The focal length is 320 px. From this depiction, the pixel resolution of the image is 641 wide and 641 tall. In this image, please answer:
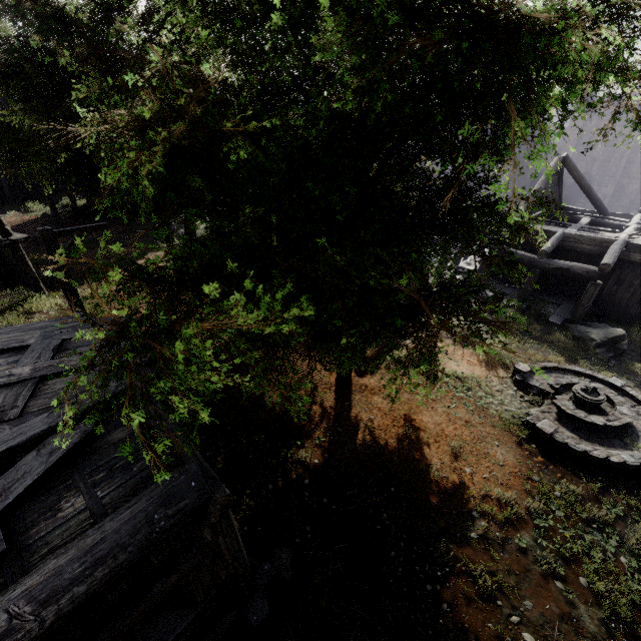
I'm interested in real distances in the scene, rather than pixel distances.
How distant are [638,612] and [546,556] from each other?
1.43 m

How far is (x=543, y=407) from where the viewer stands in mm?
9969

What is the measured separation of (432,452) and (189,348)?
771 cm

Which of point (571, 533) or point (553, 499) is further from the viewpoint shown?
point (553, 499)

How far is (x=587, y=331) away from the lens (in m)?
13.3

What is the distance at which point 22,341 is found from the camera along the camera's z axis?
656 centimetres

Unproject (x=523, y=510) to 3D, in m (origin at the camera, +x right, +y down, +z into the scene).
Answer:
(4.59, 4.29, 7.25)

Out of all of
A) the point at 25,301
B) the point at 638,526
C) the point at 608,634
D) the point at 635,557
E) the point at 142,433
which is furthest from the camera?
the point at 25,301

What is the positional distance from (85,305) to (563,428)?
18.6m

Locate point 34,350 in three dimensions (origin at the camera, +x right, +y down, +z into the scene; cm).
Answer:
(-559, 58, 626)

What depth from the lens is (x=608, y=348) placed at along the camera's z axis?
1270 centimetres

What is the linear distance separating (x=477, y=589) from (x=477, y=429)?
407 cm

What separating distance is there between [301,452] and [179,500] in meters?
4.87

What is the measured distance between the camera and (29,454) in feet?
13.2

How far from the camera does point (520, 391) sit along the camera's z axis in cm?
1073

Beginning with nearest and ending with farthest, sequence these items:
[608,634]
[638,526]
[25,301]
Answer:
[608,634] → [638,526] → [25,301]

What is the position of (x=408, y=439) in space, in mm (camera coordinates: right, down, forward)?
(2403, 3255, 8789)

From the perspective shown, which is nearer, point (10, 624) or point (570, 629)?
point (10, 624)

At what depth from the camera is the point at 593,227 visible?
16.6 meters

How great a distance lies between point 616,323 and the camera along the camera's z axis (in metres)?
13.8

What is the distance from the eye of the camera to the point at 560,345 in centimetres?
1307

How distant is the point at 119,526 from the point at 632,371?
1610 cm

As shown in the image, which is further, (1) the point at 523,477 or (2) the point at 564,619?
(1) the point at 523,477
